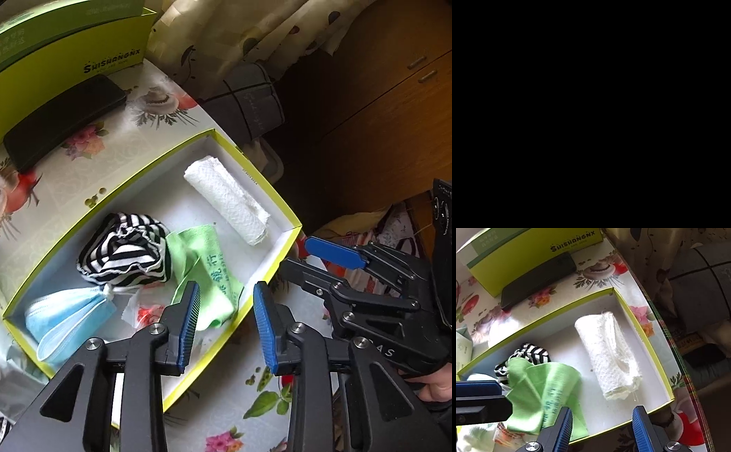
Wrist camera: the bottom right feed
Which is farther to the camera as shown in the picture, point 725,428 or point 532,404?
point 725,428

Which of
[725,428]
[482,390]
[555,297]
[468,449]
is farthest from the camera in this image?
[725,428]

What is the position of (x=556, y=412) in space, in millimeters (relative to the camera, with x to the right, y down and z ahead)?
(-37, 69, 164)

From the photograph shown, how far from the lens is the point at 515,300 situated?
317mm

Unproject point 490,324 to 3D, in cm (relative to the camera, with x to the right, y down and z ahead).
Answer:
(-20.4, -3.6, 32.0)

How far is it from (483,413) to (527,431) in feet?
0.21

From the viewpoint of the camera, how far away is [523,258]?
325mm

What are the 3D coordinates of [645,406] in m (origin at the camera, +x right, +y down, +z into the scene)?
(0.053, 0.067, 0.171)

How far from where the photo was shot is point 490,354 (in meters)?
0.24

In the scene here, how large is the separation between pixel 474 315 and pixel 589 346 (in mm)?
330

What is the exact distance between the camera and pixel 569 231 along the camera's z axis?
0.31 metres

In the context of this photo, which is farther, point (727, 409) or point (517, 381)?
point (727, 409)

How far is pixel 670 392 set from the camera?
144 mm

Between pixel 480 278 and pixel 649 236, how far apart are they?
0.37 m

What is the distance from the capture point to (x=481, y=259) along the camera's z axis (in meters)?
0.29

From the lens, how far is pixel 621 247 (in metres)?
0.35

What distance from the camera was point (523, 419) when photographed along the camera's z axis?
0.514ft

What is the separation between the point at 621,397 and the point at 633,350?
0.06 metres

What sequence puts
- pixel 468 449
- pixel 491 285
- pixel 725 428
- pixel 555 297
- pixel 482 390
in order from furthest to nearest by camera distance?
pixel 725 428 → pixel 491 285 → pixel 555 297 → pixel 468 449 → pixel 482 390

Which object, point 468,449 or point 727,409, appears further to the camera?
point 727,409

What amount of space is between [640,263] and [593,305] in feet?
0.76

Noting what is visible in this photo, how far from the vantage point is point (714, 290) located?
40.2 cm

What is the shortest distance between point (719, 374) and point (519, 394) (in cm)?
52.7
